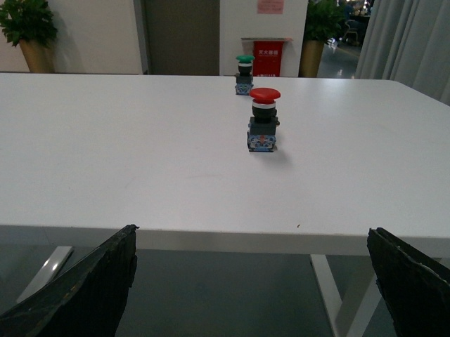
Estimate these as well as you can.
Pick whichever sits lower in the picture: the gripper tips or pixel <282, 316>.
Pixel <282, 316> is lower in the picture.
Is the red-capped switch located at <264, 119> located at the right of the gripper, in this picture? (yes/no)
yes
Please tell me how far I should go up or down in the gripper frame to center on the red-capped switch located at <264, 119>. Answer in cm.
It's 4.7 centimetres down.
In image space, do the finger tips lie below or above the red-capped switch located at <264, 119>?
The finger tips appear below the red-capped switch located at <264, 119> in the photo.
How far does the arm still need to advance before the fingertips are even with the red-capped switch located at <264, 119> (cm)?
25.9 centimetres in the pointing direction.
